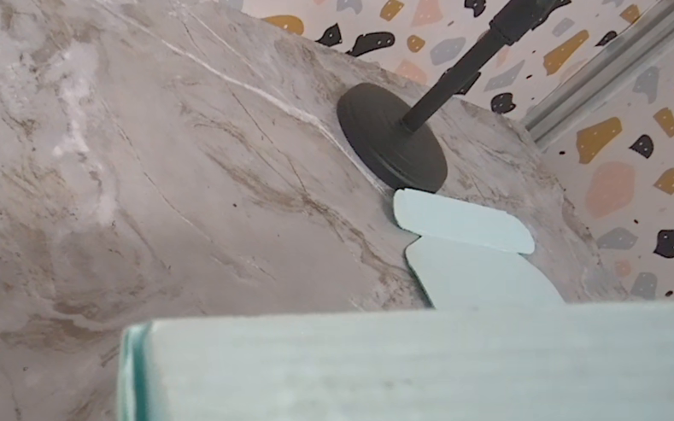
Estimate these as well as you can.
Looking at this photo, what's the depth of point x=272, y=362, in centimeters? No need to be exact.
Roughly 7cm.
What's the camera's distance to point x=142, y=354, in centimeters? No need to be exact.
Somewhere near 7cm.
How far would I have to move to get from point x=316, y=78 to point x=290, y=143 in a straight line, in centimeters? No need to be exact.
~11cm
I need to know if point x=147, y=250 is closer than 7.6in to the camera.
No.
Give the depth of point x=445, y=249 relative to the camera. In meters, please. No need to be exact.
0.53m or so.
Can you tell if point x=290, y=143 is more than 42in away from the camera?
No.
